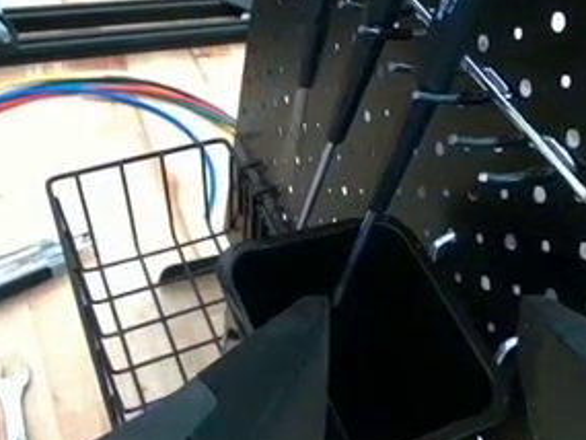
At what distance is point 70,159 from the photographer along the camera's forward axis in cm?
62.3

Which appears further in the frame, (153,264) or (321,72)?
(153,264)

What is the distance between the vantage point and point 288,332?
0.087 metres

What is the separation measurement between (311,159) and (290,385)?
307 millimetres

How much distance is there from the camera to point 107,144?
642 mm

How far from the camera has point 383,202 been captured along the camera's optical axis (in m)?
0.243

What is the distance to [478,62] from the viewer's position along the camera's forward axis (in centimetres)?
22.6

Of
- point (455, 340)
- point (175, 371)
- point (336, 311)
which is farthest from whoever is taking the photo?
point (175, 371)

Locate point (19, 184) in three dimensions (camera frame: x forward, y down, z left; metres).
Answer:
(0.596, -0.032, 0.233)

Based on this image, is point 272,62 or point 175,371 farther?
point 175,371

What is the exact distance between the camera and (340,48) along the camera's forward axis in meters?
0.312

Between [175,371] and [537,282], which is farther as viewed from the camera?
[175,371]

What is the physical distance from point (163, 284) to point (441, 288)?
1.059 feet

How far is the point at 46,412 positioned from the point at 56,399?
0.034 feet

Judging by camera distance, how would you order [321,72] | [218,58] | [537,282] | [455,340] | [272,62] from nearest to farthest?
1. [537,282]
2. [455,340]
3. [321,72]
4. [272,62]
5. [218,58]

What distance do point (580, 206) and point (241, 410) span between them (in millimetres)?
162

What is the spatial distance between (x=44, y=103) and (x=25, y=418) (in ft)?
1.066

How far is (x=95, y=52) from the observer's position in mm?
720

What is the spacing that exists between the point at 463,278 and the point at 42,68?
22.45 inches

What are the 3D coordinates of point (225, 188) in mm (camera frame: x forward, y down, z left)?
(627, -30, 61)

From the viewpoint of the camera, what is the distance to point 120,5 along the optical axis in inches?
29.98

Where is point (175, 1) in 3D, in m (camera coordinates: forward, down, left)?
(0.788, -0.257, 0.135)

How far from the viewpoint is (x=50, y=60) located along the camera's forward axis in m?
0.704
